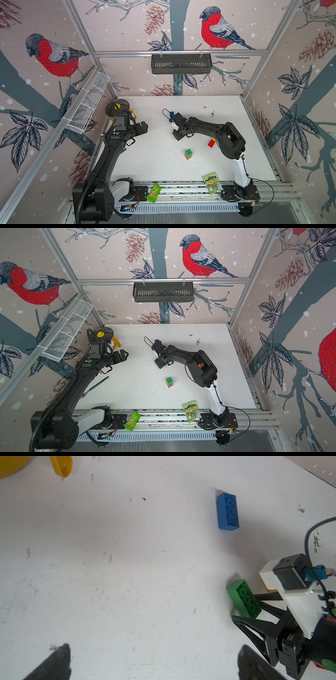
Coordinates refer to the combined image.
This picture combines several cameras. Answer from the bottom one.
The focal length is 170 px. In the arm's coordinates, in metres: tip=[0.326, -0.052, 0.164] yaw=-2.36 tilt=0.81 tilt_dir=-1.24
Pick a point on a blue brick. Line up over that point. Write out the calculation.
Blue brick: pixel (228, 512)
Going straight down, the gripper lands at: (107, 623)
Offset right in the picture: about 0.210 m
Offset up in the picture: about 0.179 m
Picture right, in the arm's axes = (cos(yaw), sin(yaw)) = (cos(-2.36), sin(-2.36)) = (-0.710, -0.704)
Picture up, in the arm's axes = (-sin(yaw), cos(yaw)) = (0.704, -0.710)
Move = offset right * picture right + offset up * picture up = 0.210 * (-0.710, -0.704) + 0.179 * (0.704, -0.710) = (-0.023, -0.275) m
Goal = tip + move = (0.326, -0.052) + (-0.023, -0.275) = (0.303, -0.327) m
Length of the move = sqrt((-0.023)^2 + (-0.275)^2) = 0.276 m
Lined up before moving (within 0.02 m)? 0.276 >= 0.02, so no
